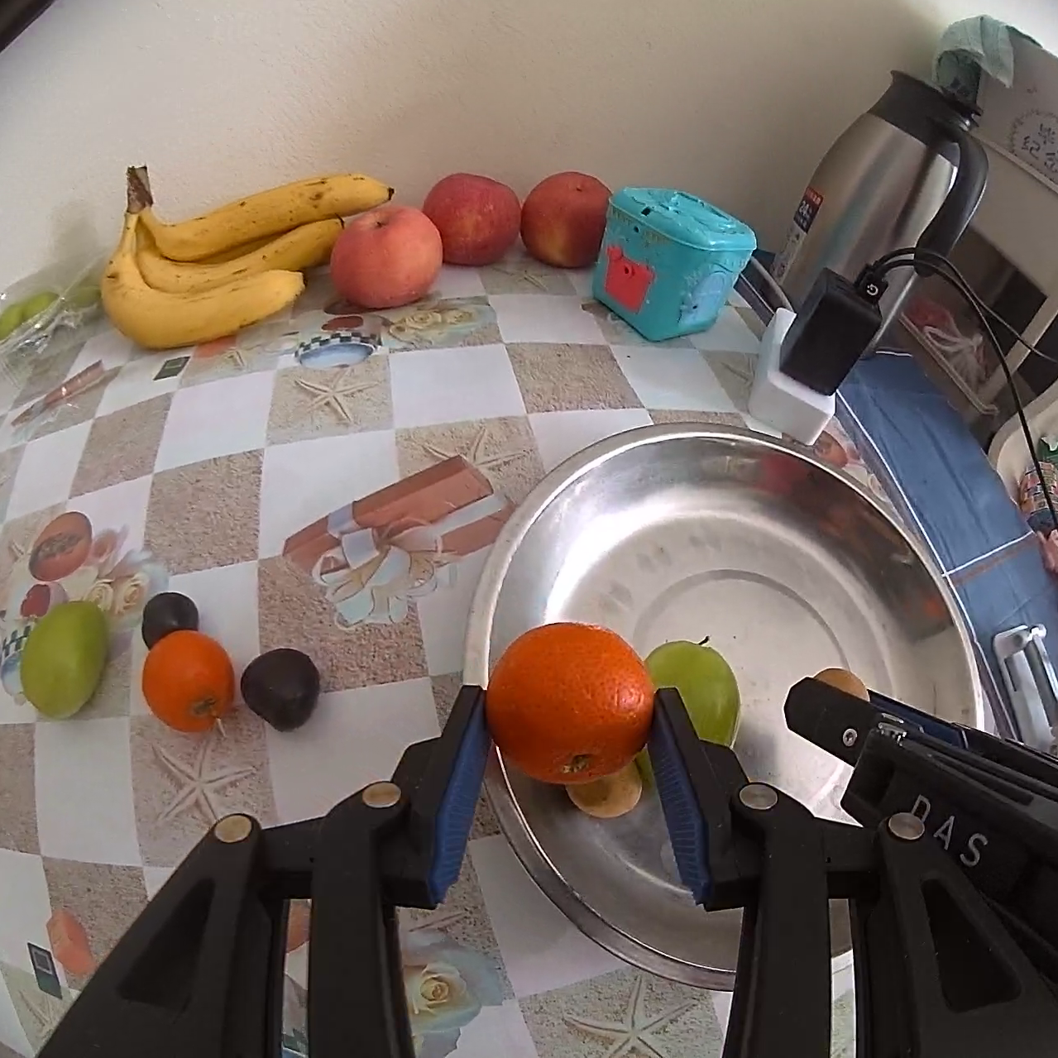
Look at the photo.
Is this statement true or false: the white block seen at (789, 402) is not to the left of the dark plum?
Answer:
true
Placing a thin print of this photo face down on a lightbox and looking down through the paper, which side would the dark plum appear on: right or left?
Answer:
right
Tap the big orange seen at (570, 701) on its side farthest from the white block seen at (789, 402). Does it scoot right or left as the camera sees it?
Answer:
right
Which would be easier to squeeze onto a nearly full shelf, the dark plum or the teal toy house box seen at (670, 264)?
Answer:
the dark plum
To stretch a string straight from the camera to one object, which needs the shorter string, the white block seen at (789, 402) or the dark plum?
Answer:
the dark plum
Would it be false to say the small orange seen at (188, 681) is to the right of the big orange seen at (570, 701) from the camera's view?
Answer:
yes
